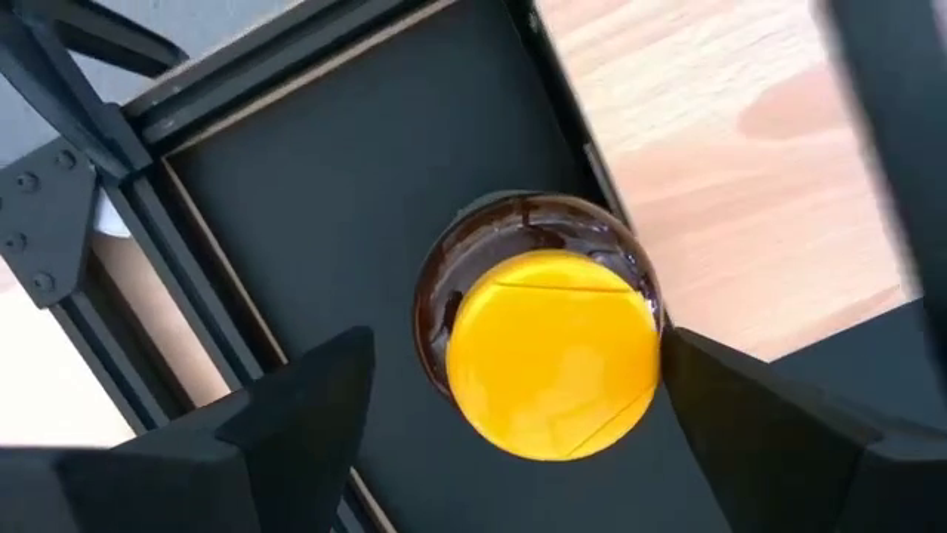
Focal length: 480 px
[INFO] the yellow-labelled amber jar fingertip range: 1.1 centimetres
